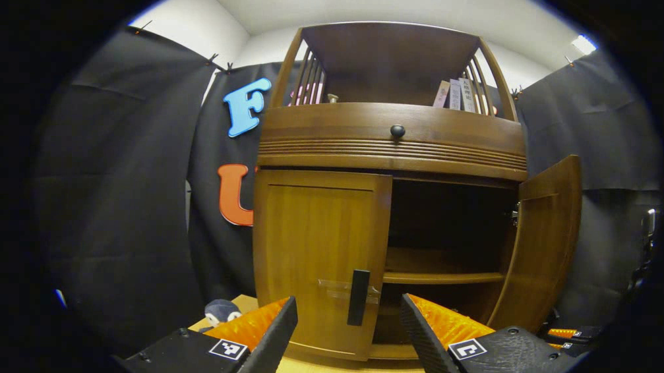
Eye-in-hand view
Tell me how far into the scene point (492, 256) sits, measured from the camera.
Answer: 35.0cm.
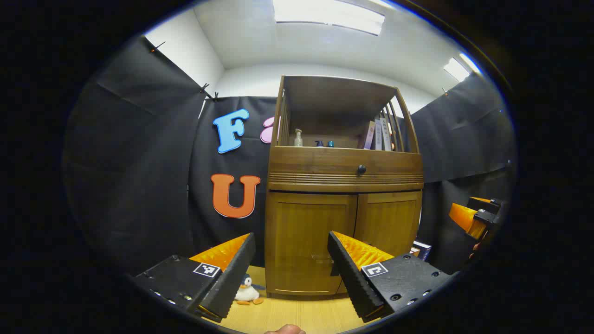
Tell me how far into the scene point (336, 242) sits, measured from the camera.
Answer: 11.8cm.
